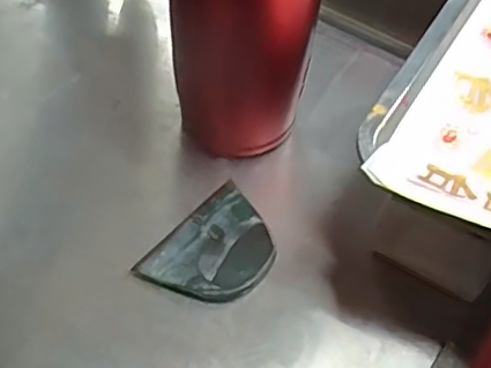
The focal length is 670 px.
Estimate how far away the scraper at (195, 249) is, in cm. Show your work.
Endpoints: (134, 275), (235, 183)
True size ≈ 8.0 cm
Size in the image = √((235 − 134)² + (275 − 183)²) = 137 px
Distance from the camera = focal length × true size ÷ size in the image = 670 × 8.0 ÷ 137 = 39.1 cm
